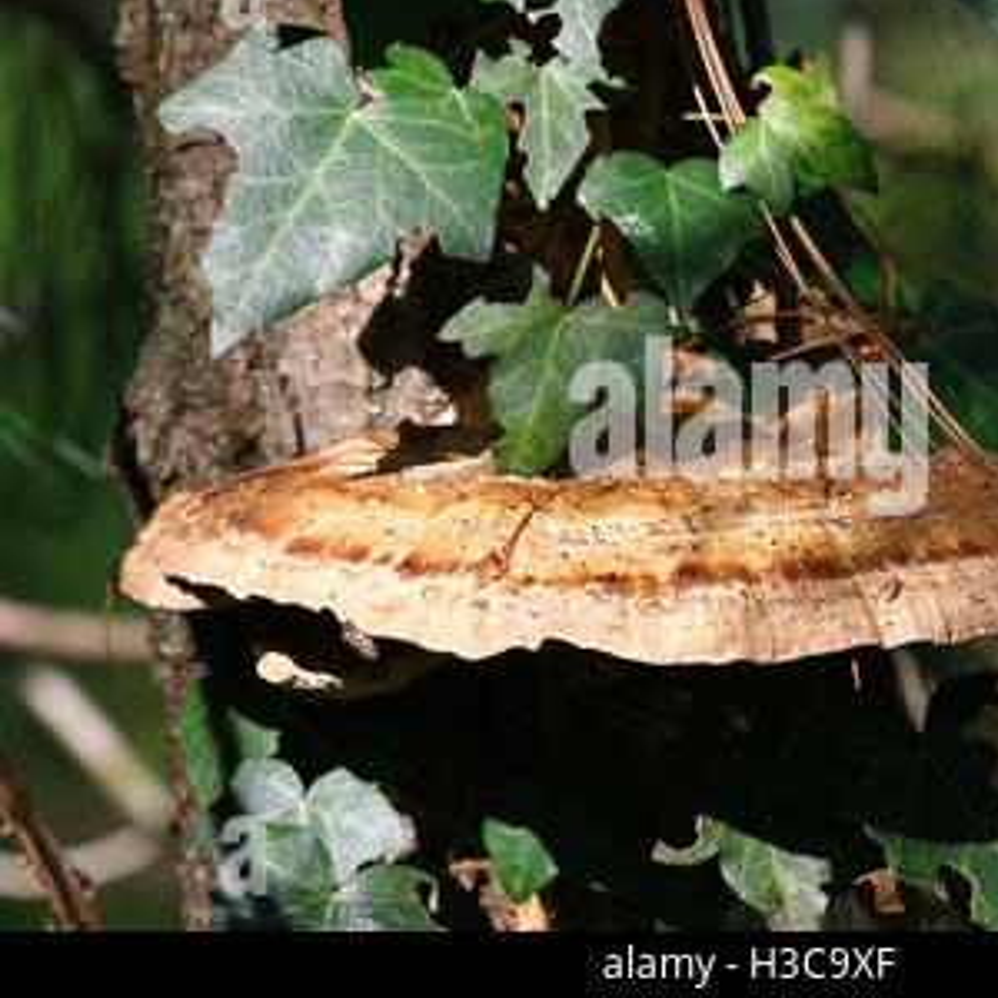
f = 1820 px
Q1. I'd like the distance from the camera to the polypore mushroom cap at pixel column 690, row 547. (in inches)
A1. 13.7 in.

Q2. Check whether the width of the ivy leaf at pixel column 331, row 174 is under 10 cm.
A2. yes

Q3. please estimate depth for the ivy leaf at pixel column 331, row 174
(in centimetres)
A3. 37.1 cm, roughly.

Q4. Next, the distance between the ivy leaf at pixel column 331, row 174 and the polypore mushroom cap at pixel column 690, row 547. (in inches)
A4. ~4.2 in

